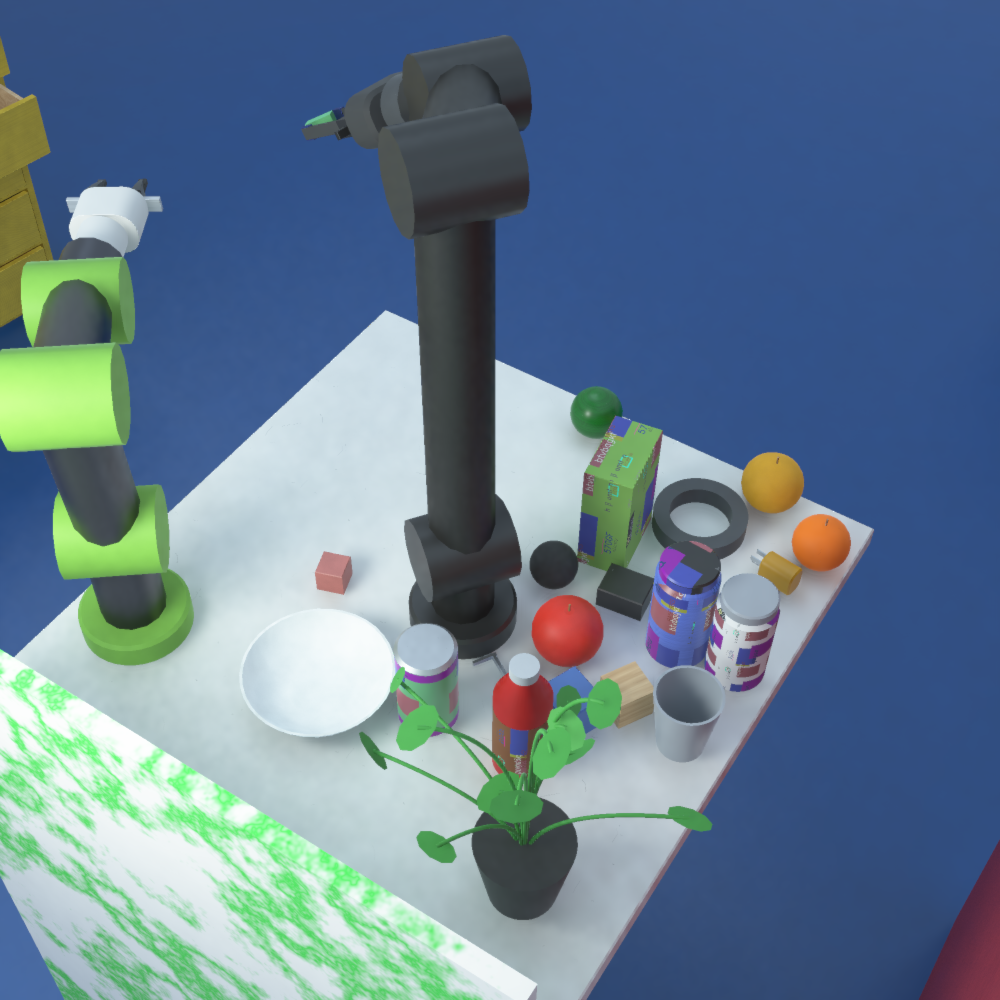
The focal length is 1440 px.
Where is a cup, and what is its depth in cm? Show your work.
Location: (686, 705)
Endpoints: (689, 666), (689, 761)
Apparent size = 761 - 666 = 95 px
Actual size: about 10.1 cm
Distance from the camera = focal length * actual size / apparent size = 1440 * 10.1 / 95 = 153.1 cm
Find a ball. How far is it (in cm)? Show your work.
Location: (553, 564)
Endpoints: (553, 540), (553, 588)
Apparent size = 588 - 540 = 48 px
Actual size: about 5.5 cm
Distance from the camera = focal length * actual size / apparent size = 1440 * 5.5 / 48 = 165.0 cm
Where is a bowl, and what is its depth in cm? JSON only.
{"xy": [317, 672], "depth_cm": 159.6}
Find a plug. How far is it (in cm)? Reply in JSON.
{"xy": [778, 571], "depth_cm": 166.3}
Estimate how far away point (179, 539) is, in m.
1.727
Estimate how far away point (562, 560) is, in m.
1.645
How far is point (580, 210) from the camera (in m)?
3.376
